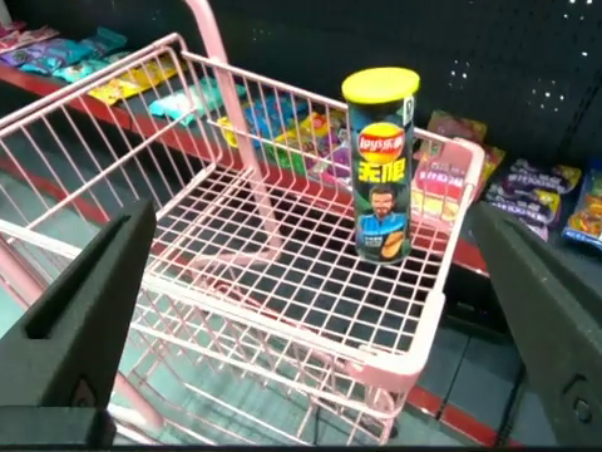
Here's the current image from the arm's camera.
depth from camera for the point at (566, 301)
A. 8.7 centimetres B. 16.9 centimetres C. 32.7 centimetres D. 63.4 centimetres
A

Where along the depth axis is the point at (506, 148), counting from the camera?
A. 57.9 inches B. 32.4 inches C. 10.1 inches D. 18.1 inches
B

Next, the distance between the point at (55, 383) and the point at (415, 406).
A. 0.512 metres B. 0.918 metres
B

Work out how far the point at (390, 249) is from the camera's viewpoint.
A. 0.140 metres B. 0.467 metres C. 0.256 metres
B

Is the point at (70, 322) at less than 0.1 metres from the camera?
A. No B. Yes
B

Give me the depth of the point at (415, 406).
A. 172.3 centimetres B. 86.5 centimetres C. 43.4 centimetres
B

